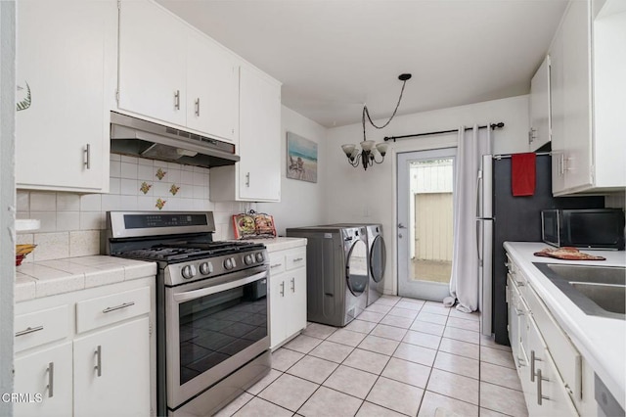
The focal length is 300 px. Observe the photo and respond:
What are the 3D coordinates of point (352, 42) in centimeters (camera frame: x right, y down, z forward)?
(30, -125, 228)

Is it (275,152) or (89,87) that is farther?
(275,152)

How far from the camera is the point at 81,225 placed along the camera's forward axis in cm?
178

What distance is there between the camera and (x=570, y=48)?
1.79m

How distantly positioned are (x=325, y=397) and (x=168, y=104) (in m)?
2.13

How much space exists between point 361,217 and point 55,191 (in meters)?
3.45

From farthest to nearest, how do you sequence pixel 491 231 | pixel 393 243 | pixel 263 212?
1. pixel 393 243
2. pixel 263 212
3. pixel 491 231

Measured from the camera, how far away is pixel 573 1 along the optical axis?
5.68ft

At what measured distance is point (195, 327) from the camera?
1.68 m

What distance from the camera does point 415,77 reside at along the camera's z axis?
2.87 meters

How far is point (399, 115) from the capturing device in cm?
402

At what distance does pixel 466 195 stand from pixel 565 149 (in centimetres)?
163

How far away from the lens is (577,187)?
5.77ft

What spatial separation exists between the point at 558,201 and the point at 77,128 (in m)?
3.32

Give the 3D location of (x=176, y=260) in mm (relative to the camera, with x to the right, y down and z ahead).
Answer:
(-727, 279, 1605)

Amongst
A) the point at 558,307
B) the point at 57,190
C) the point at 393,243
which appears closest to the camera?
the point at 558,307

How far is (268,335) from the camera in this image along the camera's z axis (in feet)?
7.36

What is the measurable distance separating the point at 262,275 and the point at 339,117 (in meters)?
2.64

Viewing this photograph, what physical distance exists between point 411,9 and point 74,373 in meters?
2.62

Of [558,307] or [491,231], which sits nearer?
[558,307]

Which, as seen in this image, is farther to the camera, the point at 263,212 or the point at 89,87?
the point at 263,212

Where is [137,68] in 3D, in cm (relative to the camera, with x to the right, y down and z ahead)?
(-102, -81, 175)

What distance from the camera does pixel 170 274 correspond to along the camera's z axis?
156cm
